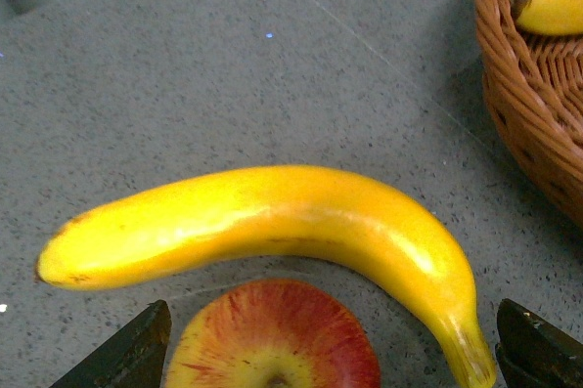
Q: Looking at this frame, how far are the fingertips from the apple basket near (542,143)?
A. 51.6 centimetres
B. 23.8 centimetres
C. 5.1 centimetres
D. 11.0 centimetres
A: D
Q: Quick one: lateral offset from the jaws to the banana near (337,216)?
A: Right: 1.0 centimetres
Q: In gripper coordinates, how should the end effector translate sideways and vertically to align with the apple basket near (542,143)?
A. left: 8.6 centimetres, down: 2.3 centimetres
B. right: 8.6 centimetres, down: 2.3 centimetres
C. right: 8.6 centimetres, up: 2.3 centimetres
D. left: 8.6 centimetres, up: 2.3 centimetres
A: C
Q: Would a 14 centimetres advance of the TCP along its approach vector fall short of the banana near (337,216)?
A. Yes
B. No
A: B
